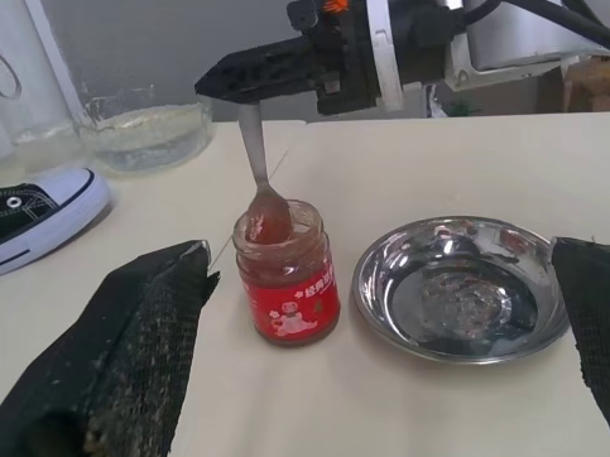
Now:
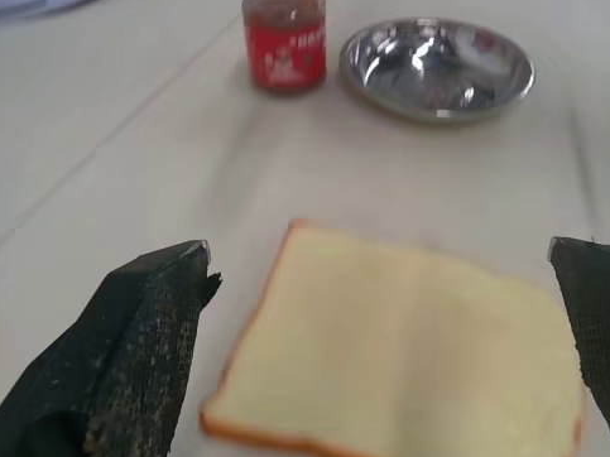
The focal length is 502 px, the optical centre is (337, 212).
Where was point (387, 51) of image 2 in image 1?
[401, 264]
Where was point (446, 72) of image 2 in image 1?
[475, 277]
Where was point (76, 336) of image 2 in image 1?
on the gripper
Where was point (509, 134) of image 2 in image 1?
[570, 360]
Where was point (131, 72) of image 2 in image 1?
hidden
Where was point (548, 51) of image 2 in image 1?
[578, 226]
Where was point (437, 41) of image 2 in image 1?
[457, 240]
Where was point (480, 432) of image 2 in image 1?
out of view
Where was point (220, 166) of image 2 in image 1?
out of view
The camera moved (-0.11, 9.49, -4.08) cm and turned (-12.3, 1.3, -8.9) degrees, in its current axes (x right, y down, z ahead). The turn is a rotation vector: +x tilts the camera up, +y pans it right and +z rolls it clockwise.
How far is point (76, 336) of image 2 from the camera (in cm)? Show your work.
Same point in image 1: it moves with the camera, so can't triangulate
Estimated depth ≈ 6.4 cm
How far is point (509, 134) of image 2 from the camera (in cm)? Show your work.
Same point in image 1: (570, 360)
Lens distortion: small
With the camera's turn undone = (570, 360) rotated by (12.3, -1.3, 8.9) degrees = (530, 279)
Disparity in y = 279 − 134 = 145 px
Pixels from centre = 279 − 212 = 67 px
Depth = (focal length × move down − pixels from centre × move ahead) ÷ disparity = (502 × 9.49 − 67 × (-4.08)) ÷ 145 = (4763.98 − (-273.36)) ÷ 145 = 5037.34 ÷ 145 = 34.7 cm
